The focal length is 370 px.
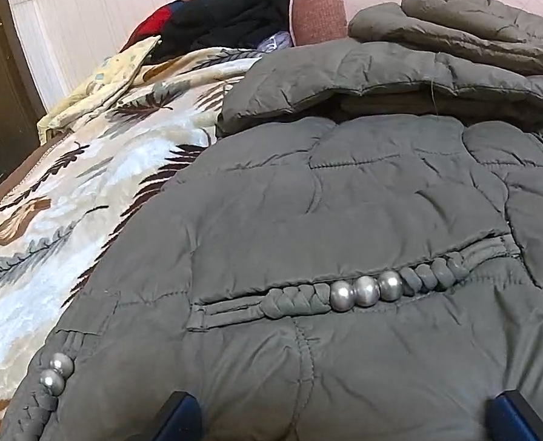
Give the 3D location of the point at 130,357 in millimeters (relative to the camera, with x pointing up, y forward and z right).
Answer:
(-50, 132, -57)

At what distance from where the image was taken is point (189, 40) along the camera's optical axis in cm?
74.5

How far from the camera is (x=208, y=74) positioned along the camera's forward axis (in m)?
0.607

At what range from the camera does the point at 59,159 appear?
0.567 metres

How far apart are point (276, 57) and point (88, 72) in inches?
38.33

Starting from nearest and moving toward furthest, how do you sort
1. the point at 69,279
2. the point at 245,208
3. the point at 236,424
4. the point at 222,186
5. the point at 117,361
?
the point at 236,424, the point at 117,361, the point at 245,208, the point at 222,186, the point at 69,279

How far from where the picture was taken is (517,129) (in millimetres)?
225

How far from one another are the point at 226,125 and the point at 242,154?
0.077 meters

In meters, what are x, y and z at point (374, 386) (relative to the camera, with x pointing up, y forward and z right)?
(-0.050, 0.101, 0.030)

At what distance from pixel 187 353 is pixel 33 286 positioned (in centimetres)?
21.3

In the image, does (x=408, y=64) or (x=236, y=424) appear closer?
(x=236, y=424)

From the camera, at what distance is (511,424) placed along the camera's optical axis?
69 mm

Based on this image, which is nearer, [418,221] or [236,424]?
[236,424]

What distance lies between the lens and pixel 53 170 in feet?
1.758

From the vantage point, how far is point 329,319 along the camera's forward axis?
130mm

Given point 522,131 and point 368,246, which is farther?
point 522,131

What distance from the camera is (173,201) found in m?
0.219

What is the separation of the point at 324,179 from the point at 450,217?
75 mm

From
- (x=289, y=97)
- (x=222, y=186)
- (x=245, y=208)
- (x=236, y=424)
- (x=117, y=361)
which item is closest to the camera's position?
(x=236, y=424)

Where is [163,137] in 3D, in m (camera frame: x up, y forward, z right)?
(0.083, 0.351, -0.107)

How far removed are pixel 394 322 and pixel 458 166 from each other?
0.364 feet

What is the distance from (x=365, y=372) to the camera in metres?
0.106

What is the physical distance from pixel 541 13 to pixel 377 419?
0.720 metres
